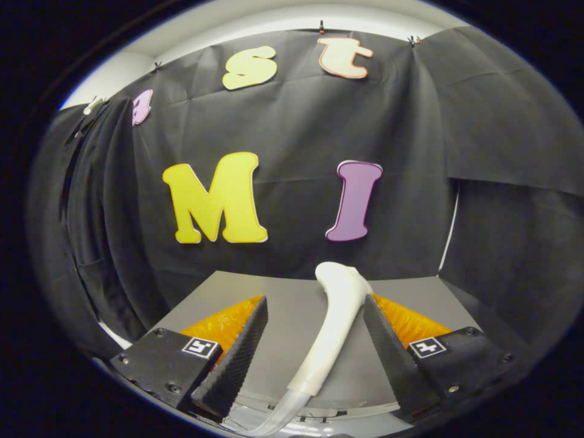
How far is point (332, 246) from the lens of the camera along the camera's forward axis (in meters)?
0.615

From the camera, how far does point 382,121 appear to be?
0.473m

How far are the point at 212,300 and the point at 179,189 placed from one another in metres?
0.474

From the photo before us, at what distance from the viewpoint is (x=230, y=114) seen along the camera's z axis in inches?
20.92

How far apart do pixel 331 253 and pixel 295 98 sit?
586 millimetres

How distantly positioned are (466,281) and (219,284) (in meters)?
0.684

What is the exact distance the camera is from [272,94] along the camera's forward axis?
0.502 meters

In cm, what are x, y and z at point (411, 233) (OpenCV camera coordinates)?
(37.7, 5.4, 53.9)

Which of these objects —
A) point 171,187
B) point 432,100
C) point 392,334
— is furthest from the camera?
point 171,187

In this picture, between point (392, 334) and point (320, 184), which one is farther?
point (320, 184)

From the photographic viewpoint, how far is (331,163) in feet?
1.765

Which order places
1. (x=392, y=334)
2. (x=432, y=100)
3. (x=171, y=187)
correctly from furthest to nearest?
(x=171, y=187) → (x=432, y=100) → (x=392, y=334)

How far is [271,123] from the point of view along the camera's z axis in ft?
1.730

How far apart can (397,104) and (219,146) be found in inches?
23.05

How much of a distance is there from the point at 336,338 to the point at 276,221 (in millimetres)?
458

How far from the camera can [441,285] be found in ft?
0.944

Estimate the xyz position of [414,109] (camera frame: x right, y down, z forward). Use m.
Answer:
(0.365, -0.405, 0.427)

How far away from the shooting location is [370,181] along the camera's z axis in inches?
21.21

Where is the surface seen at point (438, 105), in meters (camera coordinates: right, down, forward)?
(0.437, -0.422, 0.375)

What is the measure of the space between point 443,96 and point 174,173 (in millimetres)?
941

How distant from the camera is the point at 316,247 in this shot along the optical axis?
620 millimetres

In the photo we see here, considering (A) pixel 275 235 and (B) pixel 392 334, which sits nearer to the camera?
(B) pixel 392 334
